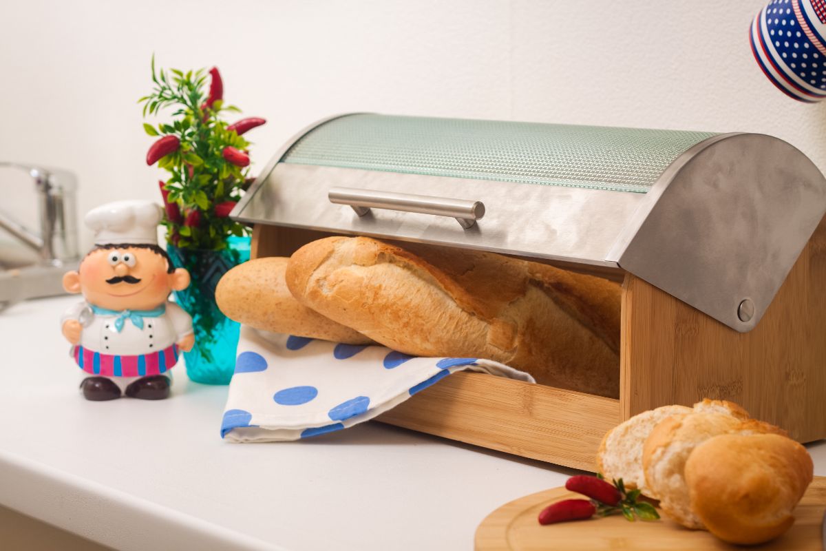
Depth reading at the chef hat at [124, 222]? The distance from the camera to the chef hat at [124, 222] is 37.5 inches.
How far back from the lens is the spot at pixel [671, 461]? From where the picture was taken, the spot at pixel [671, 461] is about 27.4 inches away.
I'd like the distance from the camera to the spot at pixel [314, 410]. The z-distance from the camera to the spot at pixel [314, 410] is 34.7 inches.
Need depth of the green leaf sprig at [195, 160] from the camera. Seen from the camera, the green leaf sprig at [195, 160] lies at a depth of 38.8 inches.
How far would I have to move to get from the teal vase at [206, 310] to the chef figurine at [125, 306] in a straight line? Measured point to point, the teal vase at [206, 310] and the chef figurine at [125, 306] are 3.1 inches apart.
Between the chef hat at [124, 222] and the crusty baguette loaf at [467, 306], what's the distance? The vector from the chef hat at [124, 222] to the crusty baguette loaf at [467, 306] has a length of 10.5 inches.
Say the depth of the white kitchen towel at [325, 383]. The depth of the white kitchen towel at [325, 383] is 35.7 inches.
